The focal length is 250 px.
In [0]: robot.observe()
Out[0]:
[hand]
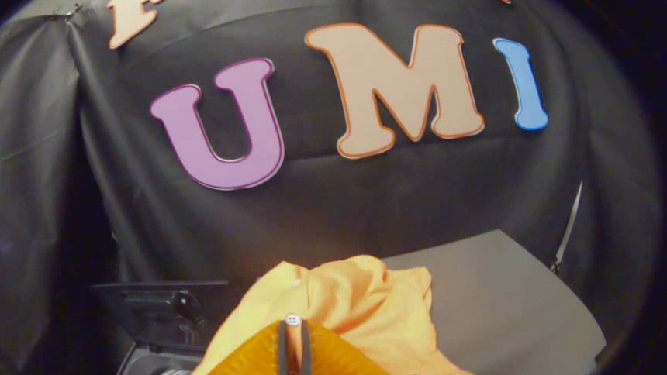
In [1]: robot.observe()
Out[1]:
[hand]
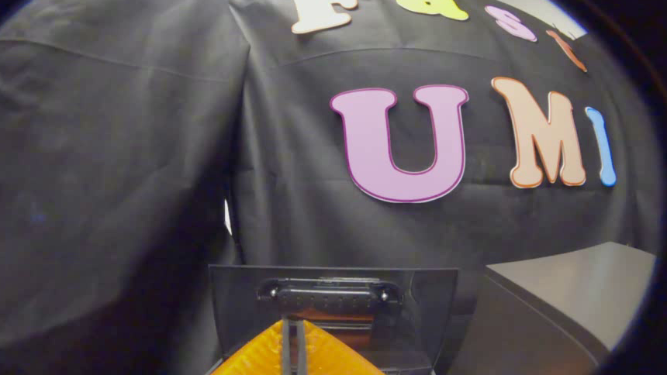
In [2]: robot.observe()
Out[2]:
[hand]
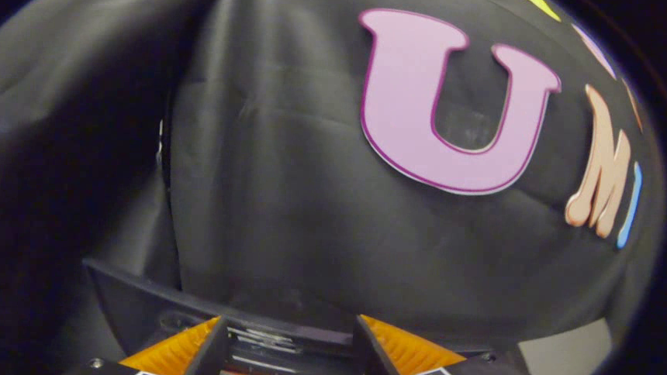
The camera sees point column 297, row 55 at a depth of 31.8 centimeters.
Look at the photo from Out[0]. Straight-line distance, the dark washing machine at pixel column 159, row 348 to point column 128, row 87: 72.6 centimeters.
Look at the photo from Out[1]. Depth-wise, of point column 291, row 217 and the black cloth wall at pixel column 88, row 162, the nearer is the black cloth wall at pixel column 88, row 162.
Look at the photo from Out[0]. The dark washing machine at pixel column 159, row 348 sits 34.9 centimeters from the camera.
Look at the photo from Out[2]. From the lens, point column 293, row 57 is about 31.8 centimeters away.
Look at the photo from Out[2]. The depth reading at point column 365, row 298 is 39.3 centimeters.
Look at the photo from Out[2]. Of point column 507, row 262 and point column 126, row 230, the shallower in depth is point column 126, row 230.
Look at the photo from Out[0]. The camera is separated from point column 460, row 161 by 50.1 centimeters.
